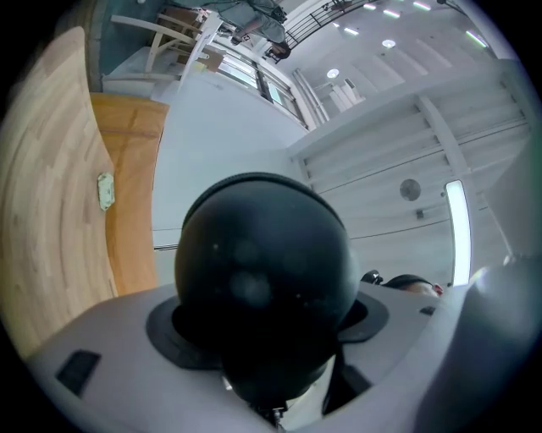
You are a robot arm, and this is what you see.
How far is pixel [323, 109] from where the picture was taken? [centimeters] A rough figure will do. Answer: 342
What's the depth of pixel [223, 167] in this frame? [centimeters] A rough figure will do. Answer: 107
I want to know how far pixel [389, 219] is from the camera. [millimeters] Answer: 1157
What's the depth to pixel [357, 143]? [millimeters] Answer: 1348
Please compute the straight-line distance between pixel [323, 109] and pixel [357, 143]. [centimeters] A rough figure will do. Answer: 345
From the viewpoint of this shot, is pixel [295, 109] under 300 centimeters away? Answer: no
